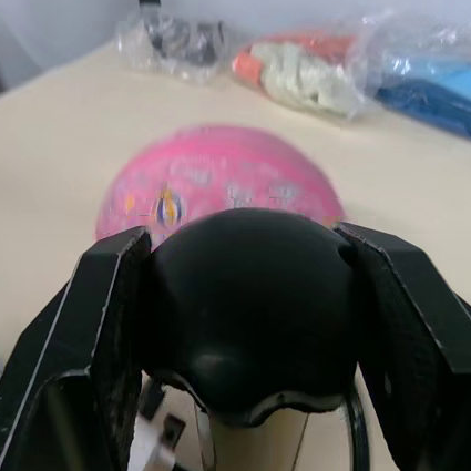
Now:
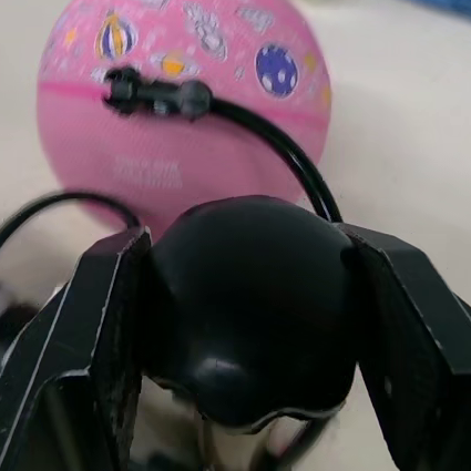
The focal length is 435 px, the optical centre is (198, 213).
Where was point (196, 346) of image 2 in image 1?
on the gripper
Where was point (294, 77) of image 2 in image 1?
hidden
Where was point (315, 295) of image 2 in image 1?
on the gripper
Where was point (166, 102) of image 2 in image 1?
hidden
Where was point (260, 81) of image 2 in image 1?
hidden
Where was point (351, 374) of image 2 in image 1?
on the gripper
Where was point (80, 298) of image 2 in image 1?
on the gripper
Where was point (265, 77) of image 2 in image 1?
hidden
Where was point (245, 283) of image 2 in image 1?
on the gripper
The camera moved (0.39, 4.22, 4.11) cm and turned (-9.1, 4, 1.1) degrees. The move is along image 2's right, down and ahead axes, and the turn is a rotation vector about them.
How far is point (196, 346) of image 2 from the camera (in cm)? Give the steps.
Same point in image 1: it moves with the camera, so can't triangulate
Depth by eye ≈ 7.1 cm
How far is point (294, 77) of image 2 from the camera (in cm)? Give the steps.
Same point in image 1: hidden, so can't triangulate
Depth by eye ≈ 22.4 cm
